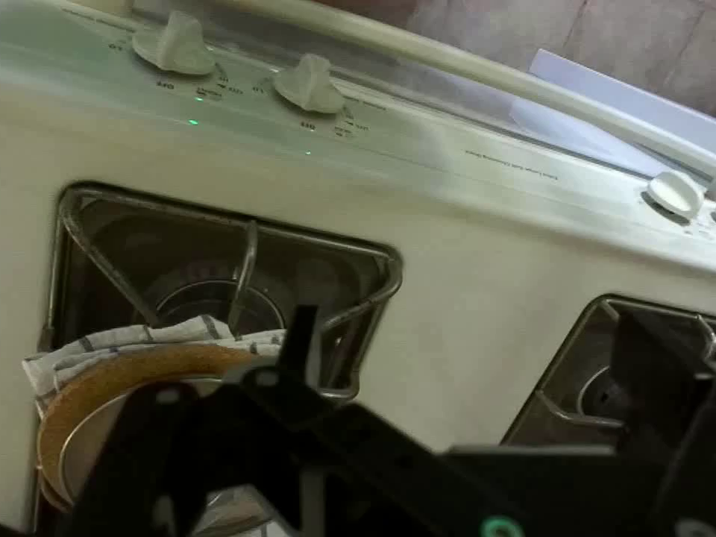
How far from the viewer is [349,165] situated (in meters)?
0.33

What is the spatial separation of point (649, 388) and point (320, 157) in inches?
9.21

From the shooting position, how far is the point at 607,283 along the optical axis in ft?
1.35

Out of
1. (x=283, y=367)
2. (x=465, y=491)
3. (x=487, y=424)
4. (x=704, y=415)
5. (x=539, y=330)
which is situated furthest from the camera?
(x=487, y=424)

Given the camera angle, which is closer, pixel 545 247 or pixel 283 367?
pixel 283 367

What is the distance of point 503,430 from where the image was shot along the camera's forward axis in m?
0.50

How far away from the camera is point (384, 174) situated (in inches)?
13.42

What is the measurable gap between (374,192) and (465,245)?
0.08 metres

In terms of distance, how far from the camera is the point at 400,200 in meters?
0.34

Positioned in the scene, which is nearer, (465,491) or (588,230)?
(465,491)

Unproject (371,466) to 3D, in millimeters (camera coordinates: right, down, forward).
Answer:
(2, 30, 83)

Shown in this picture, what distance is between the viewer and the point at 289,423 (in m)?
0.10

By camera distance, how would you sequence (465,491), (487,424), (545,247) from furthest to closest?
(487,424) > (545,247) > (465,491)

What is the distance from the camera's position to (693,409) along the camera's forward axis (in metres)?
0.12

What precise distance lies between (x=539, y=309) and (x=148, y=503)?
1.241 ft

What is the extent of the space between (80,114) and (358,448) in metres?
0.27

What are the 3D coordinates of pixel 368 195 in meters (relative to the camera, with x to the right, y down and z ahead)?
(0.006, -0.046, 0.339)

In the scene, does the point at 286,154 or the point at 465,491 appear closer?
the point at 465,491

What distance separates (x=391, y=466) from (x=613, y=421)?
1.654ft

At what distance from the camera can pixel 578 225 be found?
387 millimetres

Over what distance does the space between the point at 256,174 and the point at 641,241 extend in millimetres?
285

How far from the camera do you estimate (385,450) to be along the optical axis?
0.09m

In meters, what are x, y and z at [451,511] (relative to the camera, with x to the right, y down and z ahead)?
(0.012, 0.032, 0.072)
